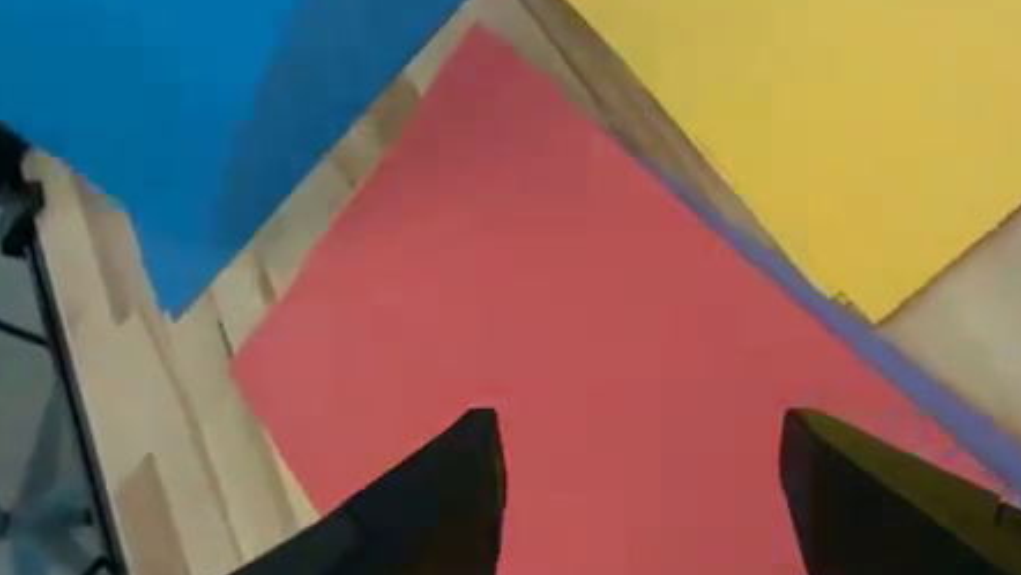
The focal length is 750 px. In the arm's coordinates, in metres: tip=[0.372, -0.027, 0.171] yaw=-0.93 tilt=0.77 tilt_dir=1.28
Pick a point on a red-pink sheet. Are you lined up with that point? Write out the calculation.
Red-pink sheet: at (610, 361)
Where the gripper would land if lowered vertically: (865, 472)
Error right in the image ~ -0.096 m
Error up in the image ~ 0.045 m
Image right, in the arm's axes = (cos(yaw), sin(yaw)) = (cos(-0.93), sin(-0.93)) = (0.598, -0.802)
Image up, in the arm's axes = (-sin(yaw), cos(yaw)) = (0.802, 0.598)
Move = error right * image right + error up * image up = -0.096 * (0.598, -0.802) + 0.045 * (0.802, 0.598) = (-0.021, 0.104) m
Target = tip + move = (0.372, -0.027) + (-0.021, 0.104) = (0.351, 0.077) m
Length of the move = sqrt((-0.021)**2 + 0.104**2) = 0.106 m
Lined up (within 0.02 m)? 0.106 >= 0.02, so no
